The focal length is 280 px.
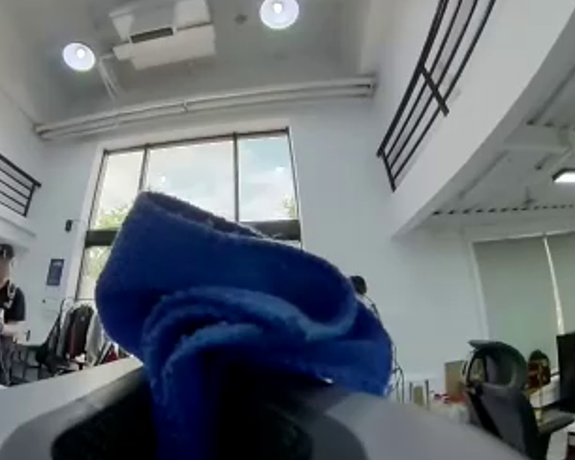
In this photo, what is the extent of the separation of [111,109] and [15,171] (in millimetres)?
2182

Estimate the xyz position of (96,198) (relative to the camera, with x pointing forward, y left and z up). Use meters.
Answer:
(4.347, 3.406, 0.588)

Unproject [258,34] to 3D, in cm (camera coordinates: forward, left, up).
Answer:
(428.2, 30.8, 328.6)

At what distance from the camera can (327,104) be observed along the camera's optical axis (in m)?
4.75

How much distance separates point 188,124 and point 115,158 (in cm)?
167.4

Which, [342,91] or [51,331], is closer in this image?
[51,331]

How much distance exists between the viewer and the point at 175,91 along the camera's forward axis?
462.6 cm

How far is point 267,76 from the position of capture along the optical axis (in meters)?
4.72

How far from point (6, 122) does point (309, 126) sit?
5.41m

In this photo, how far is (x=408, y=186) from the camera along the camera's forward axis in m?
3.49

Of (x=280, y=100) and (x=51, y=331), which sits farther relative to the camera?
(x=280, y=100)

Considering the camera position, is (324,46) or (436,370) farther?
(324,46)

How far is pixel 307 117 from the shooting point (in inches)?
183.90

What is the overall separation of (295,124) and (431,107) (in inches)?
85.95

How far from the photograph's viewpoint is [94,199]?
4.32m

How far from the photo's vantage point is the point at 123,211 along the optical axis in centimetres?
431.8

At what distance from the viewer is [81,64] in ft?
10.48

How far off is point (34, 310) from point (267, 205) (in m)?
4.25

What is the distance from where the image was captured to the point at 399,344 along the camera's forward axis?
3.59 metres

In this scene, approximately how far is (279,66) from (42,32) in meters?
4.31

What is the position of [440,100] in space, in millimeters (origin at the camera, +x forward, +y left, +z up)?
(2744, -1591, 1246)
